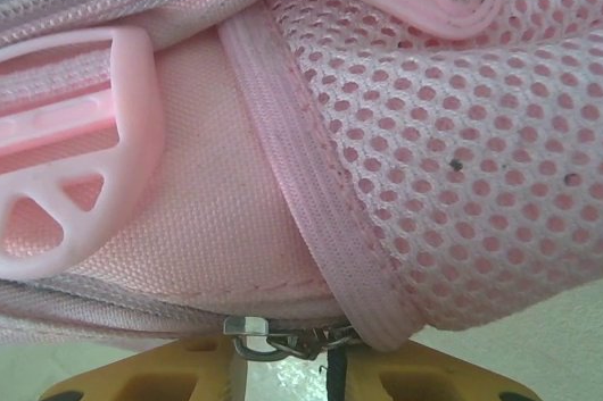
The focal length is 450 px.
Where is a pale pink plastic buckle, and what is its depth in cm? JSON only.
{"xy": [126, 106], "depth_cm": 5.8}
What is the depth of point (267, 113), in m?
0.063
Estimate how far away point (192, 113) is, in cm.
6.5
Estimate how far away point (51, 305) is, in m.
0.065
